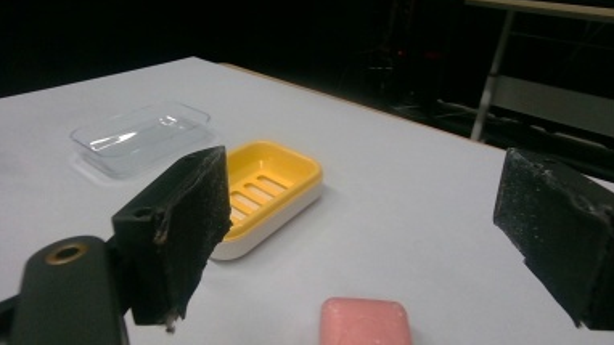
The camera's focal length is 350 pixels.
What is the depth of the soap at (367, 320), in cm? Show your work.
Real span ≈ 5.1 cm
Endpoints: (320, 320), (407, 320)
Span in the image = 407 - 320 = 87 px
Depth = focal length × real span / span in the image = 350 × 5.1 / 87 = 20.5 cm
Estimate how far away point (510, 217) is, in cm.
9.2
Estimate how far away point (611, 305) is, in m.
0.07
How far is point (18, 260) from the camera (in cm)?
26.1
